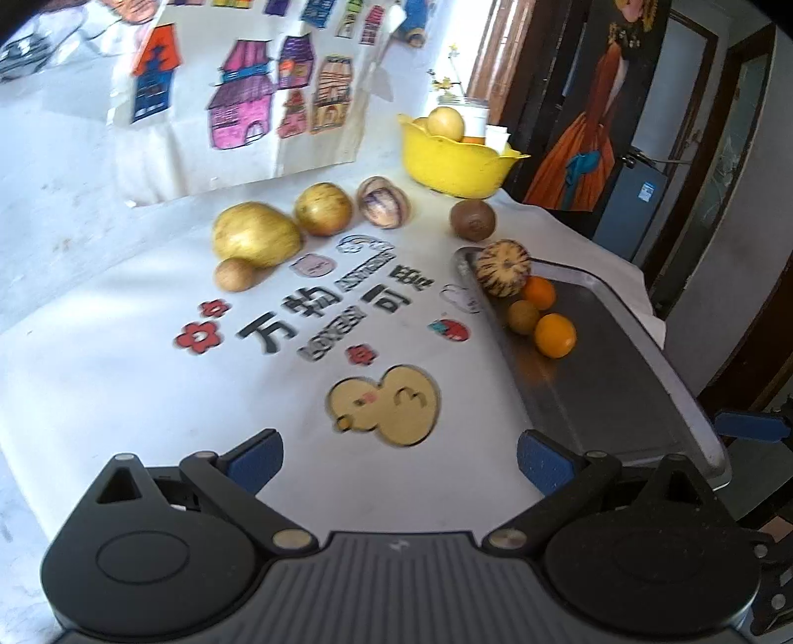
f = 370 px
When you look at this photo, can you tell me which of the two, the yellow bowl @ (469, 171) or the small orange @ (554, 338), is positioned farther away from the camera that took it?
yellow bowl
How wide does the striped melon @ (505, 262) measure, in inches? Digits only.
1.9
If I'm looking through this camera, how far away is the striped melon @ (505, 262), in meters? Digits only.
0.303
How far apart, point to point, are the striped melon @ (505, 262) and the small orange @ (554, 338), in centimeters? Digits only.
8.3
